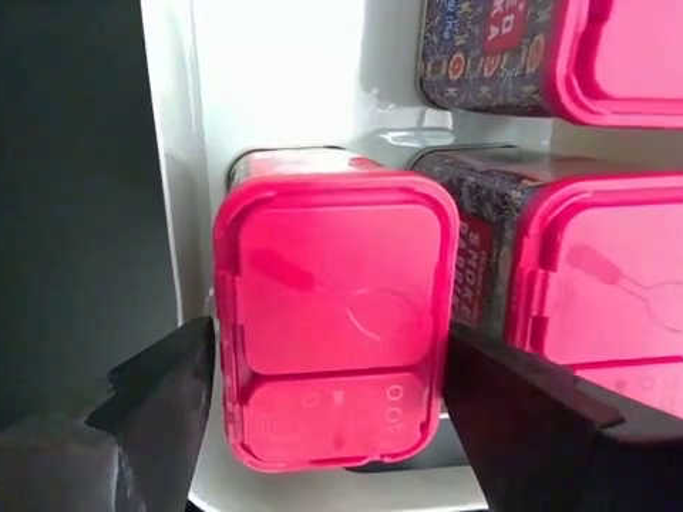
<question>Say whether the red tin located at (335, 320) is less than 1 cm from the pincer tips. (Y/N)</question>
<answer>N</answer>
